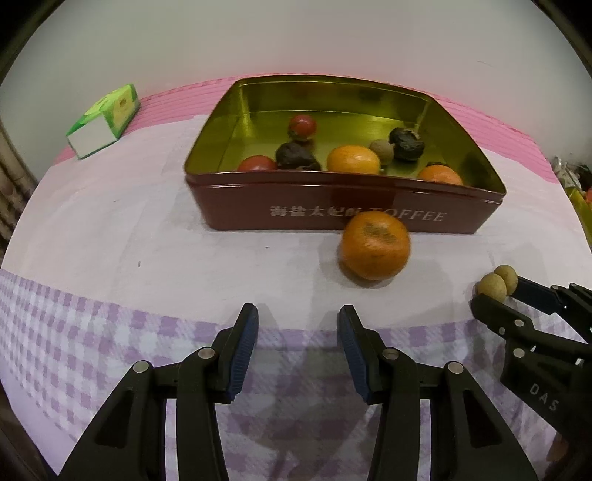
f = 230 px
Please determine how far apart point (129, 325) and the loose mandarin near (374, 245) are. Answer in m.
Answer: Estimated: 0.163 metres.
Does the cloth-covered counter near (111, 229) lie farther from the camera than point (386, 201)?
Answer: Yes
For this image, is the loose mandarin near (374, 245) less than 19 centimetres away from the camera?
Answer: Yes
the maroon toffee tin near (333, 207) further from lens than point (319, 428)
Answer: Yes
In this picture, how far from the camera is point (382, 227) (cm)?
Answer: I'd say 11.9 centimetres.
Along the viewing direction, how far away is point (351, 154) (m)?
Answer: Estimated at 0.149 metres.
